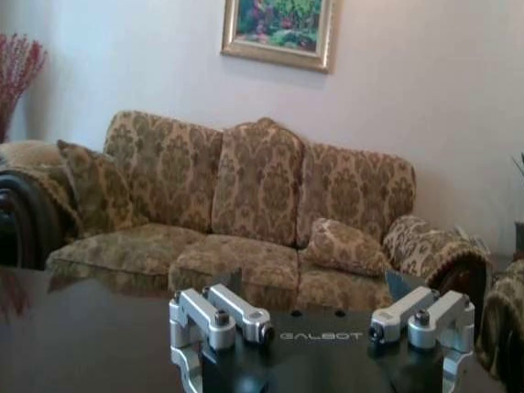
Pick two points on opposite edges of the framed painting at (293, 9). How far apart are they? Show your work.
Real size ≈ 80.4 cm
Endpoints: (225, 4), (334, 13)
Size in pixels = √((334 - 225)² + (13 - 4)²) = 109 px
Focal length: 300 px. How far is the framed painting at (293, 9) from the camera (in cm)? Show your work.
Distance = focal length × real size / size in pixels = 300 × 80.4 / 109 = 221.3 cm
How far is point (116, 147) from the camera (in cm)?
191.9
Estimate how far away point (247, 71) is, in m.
2.239
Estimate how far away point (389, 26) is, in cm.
222.6
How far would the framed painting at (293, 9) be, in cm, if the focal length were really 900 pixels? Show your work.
Distance = focal length × real size / size in pixels = 900 × 80.4 / 109 = 663.9 cm
